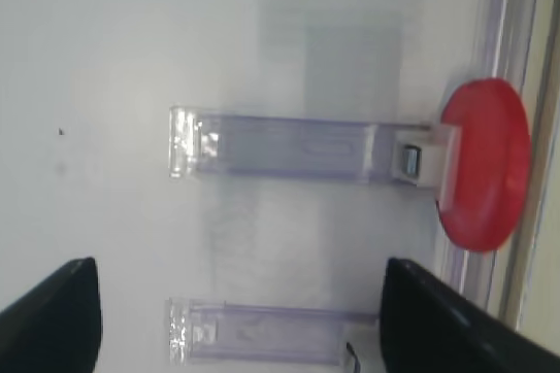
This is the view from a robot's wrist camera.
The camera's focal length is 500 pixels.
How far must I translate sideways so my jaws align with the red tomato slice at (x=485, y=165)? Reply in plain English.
Just about 4.4 inches to the right.

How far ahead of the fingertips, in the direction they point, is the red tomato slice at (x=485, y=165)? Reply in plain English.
About 4.2 inches along the axis.

